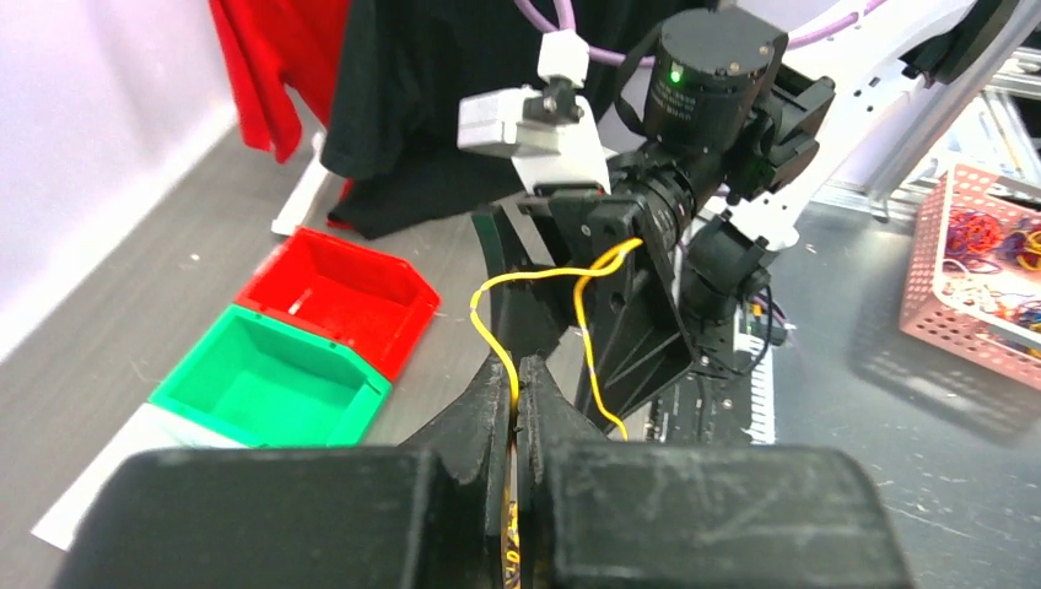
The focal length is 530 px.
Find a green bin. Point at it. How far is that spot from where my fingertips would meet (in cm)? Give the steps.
Where the fingertips would meet: pixel (511, 361), depth ~ 14.9 cm
Green bin: pixel (269, 383), depth ~ 58.1 cm
Ahead = object depth - fingertip depth = 58.1 - 14.9 = 43.2 cm
Right of the fingertips ~ -27.3 cm
Down from the fingertips ~ 7.6 cm
Straight-line distance = sqrt(ahead**2 + right**2 + down**2) = sqrt(43.2**2 + (-27.3)**2 + 7.6**2) = 51.7 cm
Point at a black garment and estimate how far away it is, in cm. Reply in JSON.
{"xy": [438, 52], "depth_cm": 54.5}
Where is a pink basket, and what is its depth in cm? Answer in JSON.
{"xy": [944, 322], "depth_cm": 62.5}
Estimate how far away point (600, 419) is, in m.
0.26
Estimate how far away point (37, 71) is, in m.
0.57
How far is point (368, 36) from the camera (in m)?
0.48
